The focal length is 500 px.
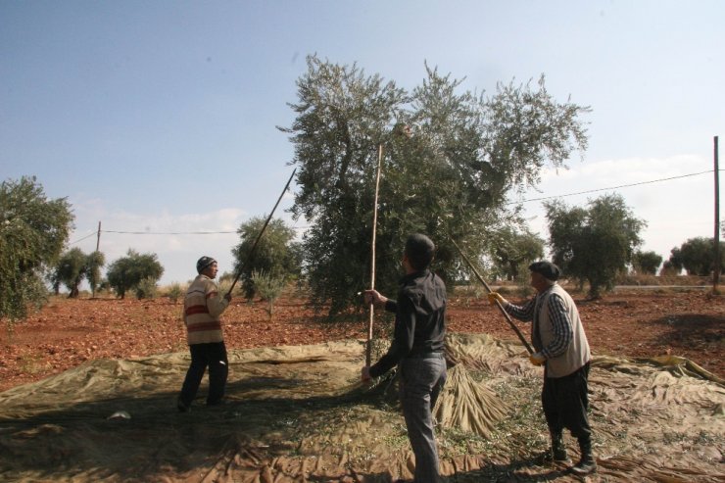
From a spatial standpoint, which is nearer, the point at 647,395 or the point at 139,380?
the point at 647,395

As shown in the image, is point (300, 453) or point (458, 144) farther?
point (458, 144)

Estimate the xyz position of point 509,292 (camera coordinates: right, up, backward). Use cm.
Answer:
(1009, -348, -3397)

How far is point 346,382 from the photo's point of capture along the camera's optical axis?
27.7ft

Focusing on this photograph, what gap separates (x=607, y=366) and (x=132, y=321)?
18.3 meters

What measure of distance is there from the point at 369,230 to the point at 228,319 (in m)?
15.2

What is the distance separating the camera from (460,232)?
728 cm

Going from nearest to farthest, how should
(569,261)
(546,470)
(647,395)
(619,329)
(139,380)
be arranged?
(546,470), (647,395), (139,380), (619,329), (569,261)

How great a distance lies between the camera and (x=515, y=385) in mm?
7691

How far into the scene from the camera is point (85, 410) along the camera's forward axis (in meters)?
7.04

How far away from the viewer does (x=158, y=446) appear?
17.5 feet

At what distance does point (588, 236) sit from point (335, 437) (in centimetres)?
2473

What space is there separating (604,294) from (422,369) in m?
29.8

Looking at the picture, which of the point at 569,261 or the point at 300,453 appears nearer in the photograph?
the point at 300,453

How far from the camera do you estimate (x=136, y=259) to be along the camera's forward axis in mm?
42875

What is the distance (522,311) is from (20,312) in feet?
44.2

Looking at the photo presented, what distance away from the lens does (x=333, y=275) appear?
24.3 ft

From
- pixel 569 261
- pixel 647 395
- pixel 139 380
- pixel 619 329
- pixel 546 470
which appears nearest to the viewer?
pixel 546 470

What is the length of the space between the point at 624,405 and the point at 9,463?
7283mm

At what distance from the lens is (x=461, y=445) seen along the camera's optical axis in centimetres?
536

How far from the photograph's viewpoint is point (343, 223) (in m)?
7.25

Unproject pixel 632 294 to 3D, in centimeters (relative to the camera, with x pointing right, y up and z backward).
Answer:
(1650, -323, -3036)

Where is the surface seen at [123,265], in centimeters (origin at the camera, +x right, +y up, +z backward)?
(-2034, -200, -4234)
